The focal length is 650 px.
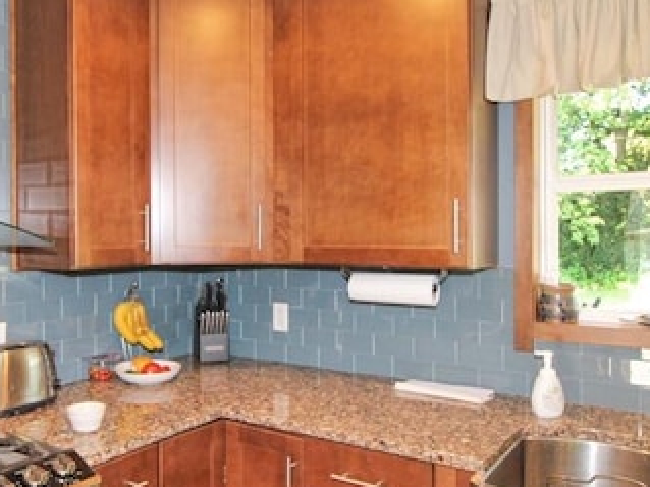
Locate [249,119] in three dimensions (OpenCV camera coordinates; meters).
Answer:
(-0.28, -0.44, 2.35)

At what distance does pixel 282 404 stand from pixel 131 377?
573 millimetres

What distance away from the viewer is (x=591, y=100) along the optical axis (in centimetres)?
230

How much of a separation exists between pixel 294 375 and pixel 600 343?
1.04m

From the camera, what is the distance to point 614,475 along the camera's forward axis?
179 centimetres

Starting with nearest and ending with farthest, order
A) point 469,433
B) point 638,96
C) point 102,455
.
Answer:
point 102,455 < point 469,433 < point 638,96

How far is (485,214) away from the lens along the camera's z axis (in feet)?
7.13

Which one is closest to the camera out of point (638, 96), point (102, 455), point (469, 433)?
point (102, 455)

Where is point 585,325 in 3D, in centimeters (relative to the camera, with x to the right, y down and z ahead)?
(81, 26, 216)

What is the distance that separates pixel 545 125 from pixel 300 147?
0.81 meters

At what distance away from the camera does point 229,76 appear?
2.35 meters

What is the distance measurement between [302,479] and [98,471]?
0.61 m

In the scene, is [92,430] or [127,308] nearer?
[92,430]

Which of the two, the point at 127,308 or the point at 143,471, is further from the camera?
the point at 127,308

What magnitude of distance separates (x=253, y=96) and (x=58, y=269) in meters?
0.92

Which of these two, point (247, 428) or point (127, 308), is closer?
point (247, 428)

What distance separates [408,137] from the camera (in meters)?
2.12

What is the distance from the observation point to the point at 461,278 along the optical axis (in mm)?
2364

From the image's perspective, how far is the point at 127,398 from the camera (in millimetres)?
2078

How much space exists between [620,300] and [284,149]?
47.8 inches

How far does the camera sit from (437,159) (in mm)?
2082

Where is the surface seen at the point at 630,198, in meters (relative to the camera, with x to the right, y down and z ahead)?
(0.95, -0.13, 2.24)

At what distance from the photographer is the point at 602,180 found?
88.8 inches
